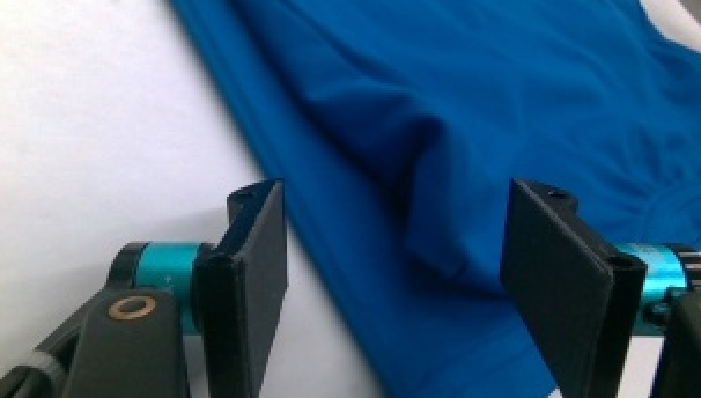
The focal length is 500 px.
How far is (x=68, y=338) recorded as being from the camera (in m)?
0.069

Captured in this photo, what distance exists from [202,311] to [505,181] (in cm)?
11.8

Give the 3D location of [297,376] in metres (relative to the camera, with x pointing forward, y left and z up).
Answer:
(0.100, 0.011, -0.036)

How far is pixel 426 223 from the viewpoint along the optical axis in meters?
0.115

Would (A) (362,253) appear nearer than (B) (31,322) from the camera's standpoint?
No

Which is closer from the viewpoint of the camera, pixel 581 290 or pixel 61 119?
pixel 581 290

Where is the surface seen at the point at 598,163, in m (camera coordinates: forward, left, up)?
(0.201, -0.099, 0.014)

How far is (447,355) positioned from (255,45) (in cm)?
9.6

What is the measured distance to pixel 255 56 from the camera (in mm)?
138

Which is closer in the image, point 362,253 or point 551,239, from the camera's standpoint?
point 551,239

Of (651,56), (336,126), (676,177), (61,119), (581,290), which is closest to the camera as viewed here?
(581,290)

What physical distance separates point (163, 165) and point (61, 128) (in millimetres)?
21

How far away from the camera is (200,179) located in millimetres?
113

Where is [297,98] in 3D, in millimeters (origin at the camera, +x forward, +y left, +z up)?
(130, 14, 26)

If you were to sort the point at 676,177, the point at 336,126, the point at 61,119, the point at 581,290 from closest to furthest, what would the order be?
1. the point at 581,290
2. the point at 61,119
3. the point at 336,126
4. the point at 676,177

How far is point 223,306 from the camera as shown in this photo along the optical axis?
0.230ft

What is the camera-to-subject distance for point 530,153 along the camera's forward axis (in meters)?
0.181

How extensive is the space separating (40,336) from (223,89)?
7.2 centimetres

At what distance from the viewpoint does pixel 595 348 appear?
7.2cm

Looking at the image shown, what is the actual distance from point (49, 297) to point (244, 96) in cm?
6.6

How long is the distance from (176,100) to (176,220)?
33mm

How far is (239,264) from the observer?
70 mm

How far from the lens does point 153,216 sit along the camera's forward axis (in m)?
0.103
